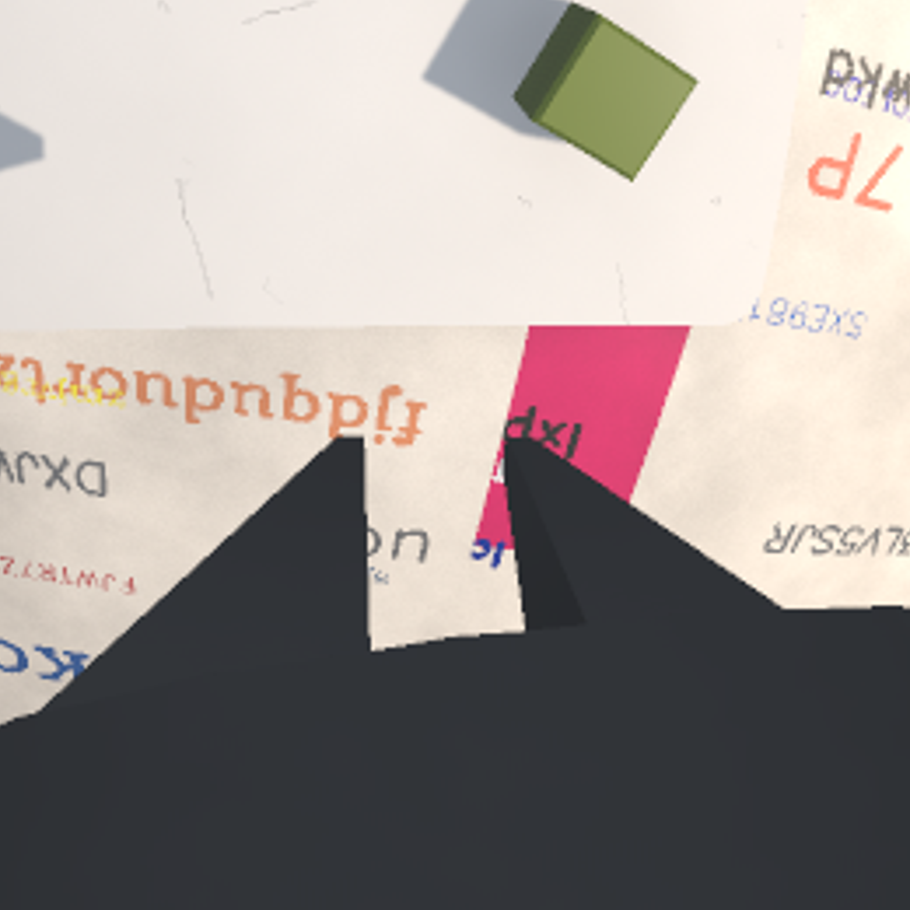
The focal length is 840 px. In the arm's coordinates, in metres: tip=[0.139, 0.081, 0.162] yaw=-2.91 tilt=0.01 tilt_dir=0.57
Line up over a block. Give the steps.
Block: at (603, 89)
Spot straight below the gripper: (404, 189)
Error right in the image ≈ 0.036 m
Error up in the image ≈ 0.030 m
Image right, in the arm's axes = (cos(yaw), sin(yaw)) = (cos(-2.91), sin(-2.91)) = (-0.973, -0.230)
Image up, in the arm's axes = (-sin(yaw), cos(yaw)) = (0.230, -0.973)
Move = error right × image right + error up × image up = 0.036 × (-0.973, -0.230) + 0.030 × (0.230, -0.973) = (-0.028, -0.037) m
Target = tip + move = (0.139, 0.081) + (-0.028, -0.037) = (0.111, 0.044) m
Distance to move = √((-0.028)² + (-0.037)²) = 0.046 m
Lined up before the move (within 0.02 m)? 0.046 ≥ 0.02, so no
